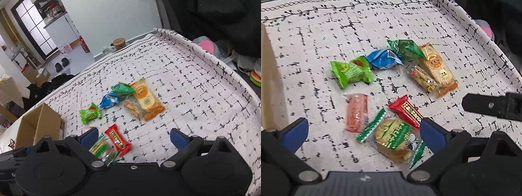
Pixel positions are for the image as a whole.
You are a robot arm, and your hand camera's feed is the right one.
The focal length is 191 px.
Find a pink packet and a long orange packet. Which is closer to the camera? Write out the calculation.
Pink packet: pixel (356, 112), depth ≈ 24.1 cm
Long orange packet: pixel (438, 68), depth ≈ 30.8 cm
Comparison: 24.1 < 30.8
Answer: pink packet
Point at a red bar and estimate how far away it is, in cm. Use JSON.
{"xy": [406, 111], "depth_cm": 25.6}
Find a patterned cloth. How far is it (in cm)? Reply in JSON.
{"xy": [456, 26], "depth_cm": 43.5}
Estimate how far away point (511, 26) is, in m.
0.363
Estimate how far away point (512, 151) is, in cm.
6.4
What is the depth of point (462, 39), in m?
0.403
